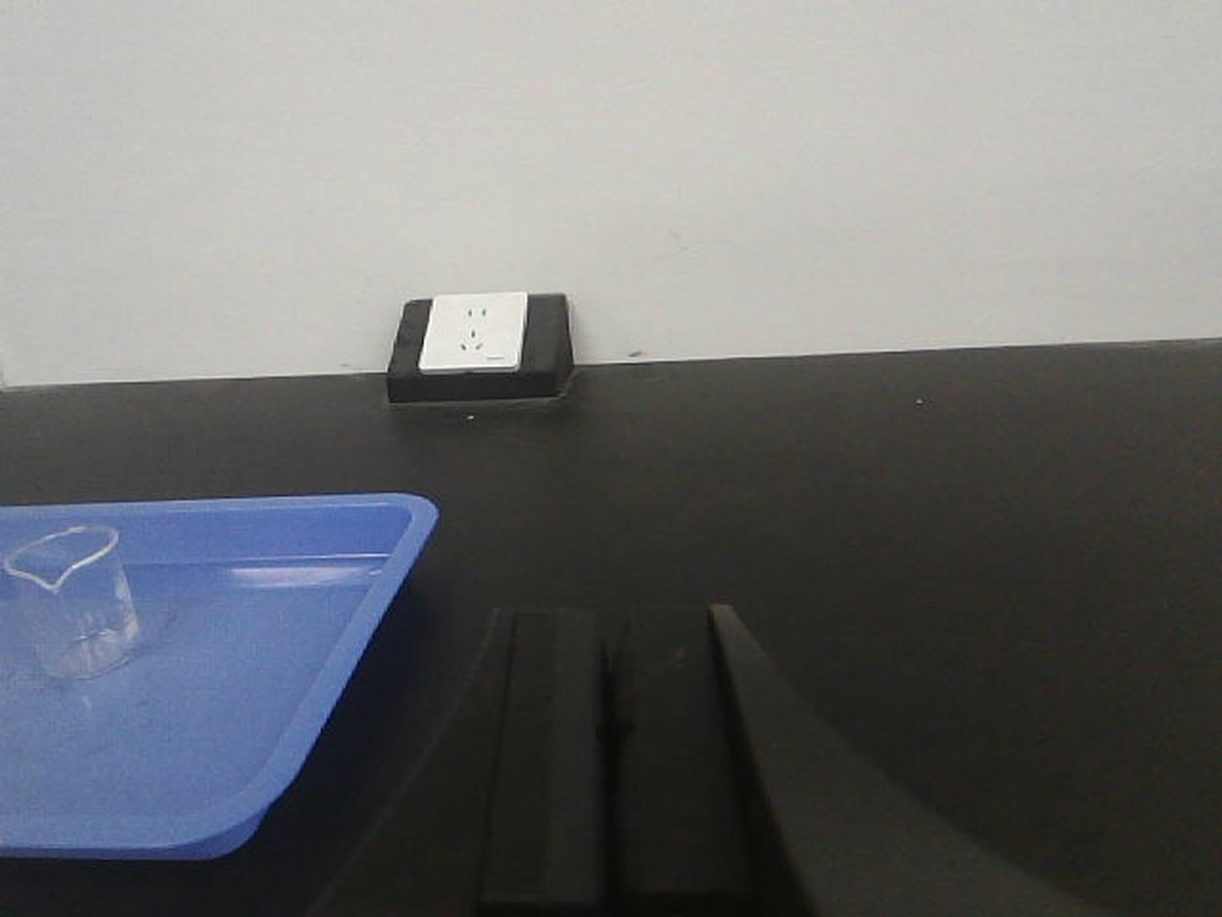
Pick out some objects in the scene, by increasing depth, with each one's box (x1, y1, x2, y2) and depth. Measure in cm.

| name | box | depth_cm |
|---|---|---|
| clear glass beaker | [4, 525, 141, 678] | 43.6 |
| blue tray | [0, 495, 437, 860] | 49.3 |
| black white power outlet | [386, 292, 573, 403] | 80.0 |

